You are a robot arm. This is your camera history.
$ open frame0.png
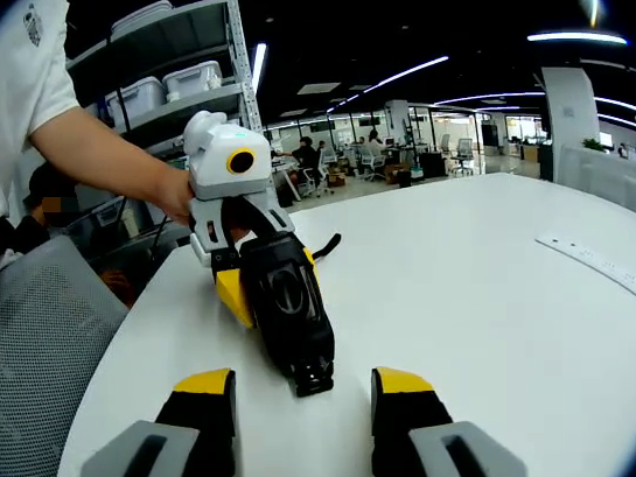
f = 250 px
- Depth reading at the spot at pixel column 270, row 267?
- 14.3 cm.
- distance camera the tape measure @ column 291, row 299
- 13.6 cm.
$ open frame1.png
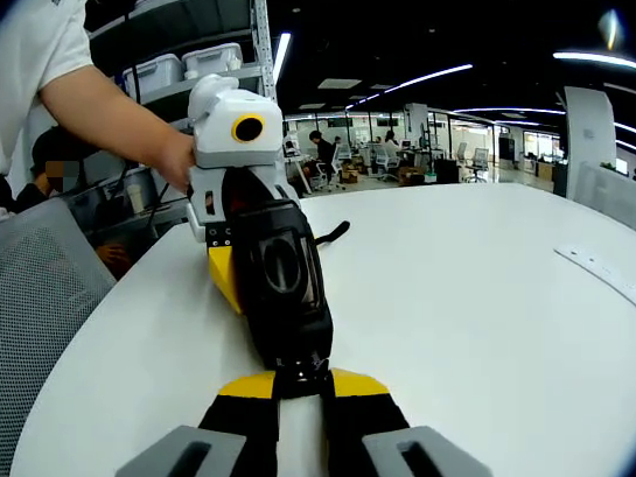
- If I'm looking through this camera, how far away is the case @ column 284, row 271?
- 11.2 cm.
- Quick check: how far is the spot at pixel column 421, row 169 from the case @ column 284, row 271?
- 466.8 cm.
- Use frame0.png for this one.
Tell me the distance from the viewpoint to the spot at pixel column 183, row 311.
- 25.0 cm.
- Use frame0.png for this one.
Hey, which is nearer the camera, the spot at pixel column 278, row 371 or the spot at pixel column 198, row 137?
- The spot at pixel column 278, row 371.
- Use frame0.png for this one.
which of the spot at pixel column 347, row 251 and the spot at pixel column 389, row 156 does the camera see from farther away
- The spot at pixel column 389, row 156.
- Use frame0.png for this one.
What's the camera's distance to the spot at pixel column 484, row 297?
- 18.0 cm.
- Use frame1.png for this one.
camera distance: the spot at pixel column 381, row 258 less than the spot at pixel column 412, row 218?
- Yes.
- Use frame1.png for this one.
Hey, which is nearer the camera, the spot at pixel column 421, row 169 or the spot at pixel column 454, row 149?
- The spot at pixel column 421, row 169.
